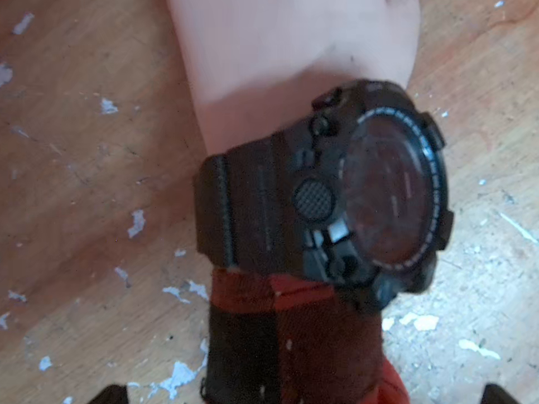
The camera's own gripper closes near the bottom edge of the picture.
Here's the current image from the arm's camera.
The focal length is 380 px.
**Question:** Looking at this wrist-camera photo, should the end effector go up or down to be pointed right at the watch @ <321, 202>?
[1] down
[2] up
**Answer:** 2

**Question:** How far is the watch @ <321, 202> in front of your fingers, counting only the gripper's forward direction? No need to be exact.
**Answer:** 9 mm

